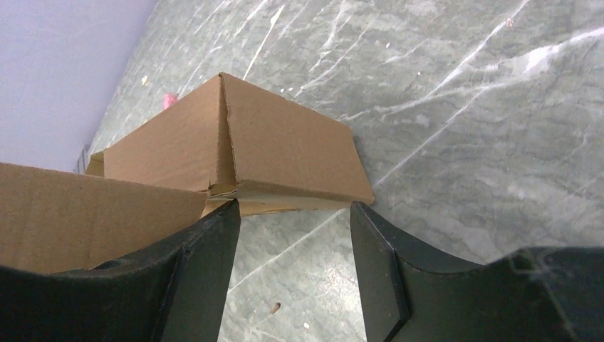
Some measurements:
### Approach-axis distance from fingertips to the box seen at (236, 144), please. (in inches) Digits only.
0.3

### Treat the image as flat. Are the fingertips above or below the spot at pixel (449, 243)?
Above

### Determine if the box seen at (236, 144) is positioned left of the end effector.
Yes

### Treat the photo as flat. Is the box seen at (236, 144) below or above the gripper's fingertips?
Above

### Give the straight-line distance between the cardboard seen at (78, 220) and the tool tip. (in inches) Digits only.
3.3

